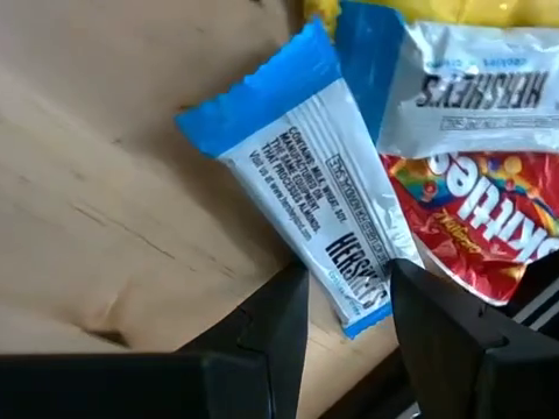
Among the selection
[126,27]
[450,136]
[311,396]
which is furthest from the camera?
[311,396]

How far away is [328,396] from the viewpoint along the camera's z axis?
13.6 centimetres

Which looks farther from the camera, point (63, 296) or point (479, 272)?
point (479, 272)

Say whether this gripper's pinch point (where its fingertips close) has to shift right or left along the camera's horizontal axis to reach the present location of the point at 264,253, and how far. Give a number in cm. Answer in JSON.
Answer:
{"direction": "left", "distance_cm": 2.5}

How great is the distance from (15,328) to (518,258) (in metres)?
0.13

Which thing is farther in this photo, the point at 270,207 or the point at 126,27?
the point at 270,207

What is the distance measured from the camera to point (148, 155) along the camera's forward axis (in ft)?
0.26

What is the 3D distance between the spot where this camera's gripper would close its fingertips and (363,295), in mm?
8

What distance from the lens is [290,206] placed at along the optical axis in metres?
0.09

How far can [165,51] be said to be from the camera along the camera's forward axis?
0.07 meters

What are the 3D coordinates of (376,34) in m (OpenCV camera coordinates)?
(0.019, -0.035, 0.074)

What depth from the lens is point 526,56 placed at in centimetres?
7.6

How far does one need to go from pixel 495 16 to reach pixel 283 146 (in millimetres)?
53

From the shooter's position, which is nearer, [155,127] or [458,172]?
[155,127]

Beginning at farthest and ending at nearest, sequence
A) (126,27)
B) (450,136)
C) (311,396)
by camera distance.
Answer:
(311,396), (450,136), (126,27)

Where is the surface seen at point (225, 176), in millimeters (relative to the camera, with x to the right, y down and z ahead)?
(-12, -8, 87)

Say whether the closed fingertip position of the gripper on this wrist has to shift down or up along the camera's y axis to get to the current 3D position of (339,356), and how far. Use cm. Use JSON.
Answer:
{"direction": "down", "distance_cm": 3.2}

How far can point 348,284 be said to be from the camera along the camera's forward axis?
10.6 centimetres

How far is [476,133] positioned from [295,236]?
0.166 ft

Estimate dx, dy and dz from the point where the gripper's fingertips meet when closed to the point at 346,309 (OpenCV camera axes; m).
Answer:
(-0.002, 0.011, 0.004)

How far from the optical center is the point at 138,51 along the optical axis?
69 millimetres

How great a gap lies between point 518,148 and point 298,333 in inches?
2.85

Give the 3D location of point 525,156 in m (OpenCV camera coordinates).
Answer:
(0.069, -0.015, 0.099)

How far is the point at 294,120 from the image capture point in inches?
3.08

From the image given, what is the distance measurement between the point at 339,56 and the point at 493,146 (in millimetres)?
46

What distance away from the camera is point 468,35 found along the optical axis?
0.243ft

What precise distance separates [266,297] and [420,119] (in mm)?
52
